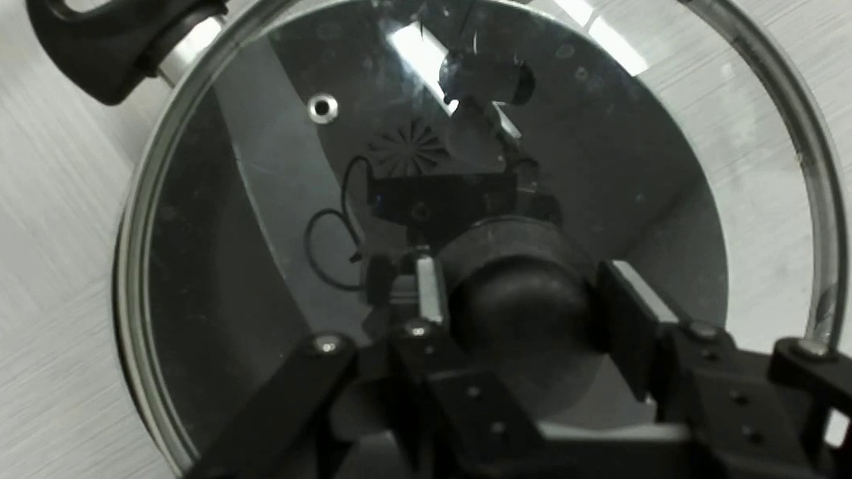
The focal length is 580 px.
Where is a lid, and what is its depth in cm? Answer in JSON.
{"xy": [550, 90], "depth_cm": 20.7}
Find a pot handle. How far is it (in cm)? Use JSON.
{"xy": [106, 43], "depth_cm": 21.3}
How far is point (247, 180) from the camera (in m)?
0.209
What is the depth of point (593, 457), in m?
0.093
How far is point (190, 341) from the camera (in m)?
0.216
